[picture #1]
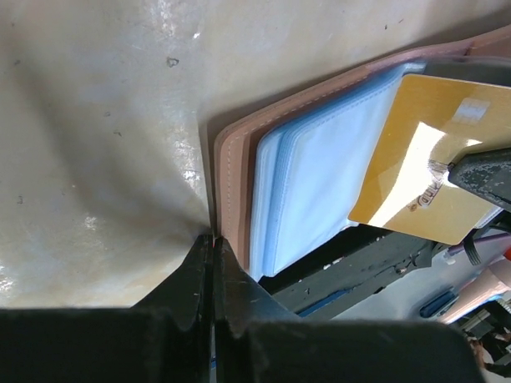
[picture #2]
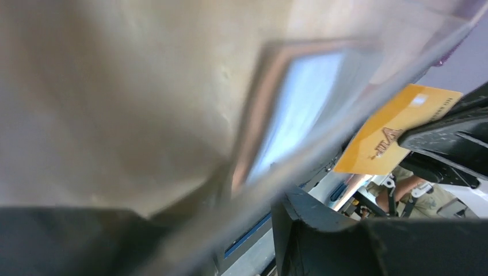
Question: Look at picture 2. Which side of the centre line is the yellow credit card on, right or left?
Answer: Right.

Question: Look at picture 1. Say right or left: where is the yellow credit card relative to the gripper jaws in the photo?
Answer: Right.

